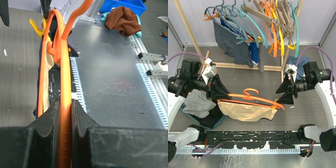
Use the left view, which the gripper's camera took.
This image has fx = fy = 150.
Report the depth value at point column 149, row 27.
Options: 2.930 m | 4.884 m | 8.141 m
2.930 m
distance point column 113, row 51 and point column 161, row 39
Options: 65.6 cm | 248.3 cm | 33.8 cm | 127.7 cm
248.3 cm
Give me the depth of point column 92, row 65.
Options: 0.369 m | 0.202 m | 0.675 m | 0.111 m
0.675 m
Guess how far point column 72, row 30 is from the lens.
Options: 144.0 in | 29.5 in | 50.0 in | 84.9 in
29.5 in
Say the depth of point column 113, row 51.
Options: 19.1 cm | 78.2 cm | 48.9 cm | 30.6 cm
78.2 cm
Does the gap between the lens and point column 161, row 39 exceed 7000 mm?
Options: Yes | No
No
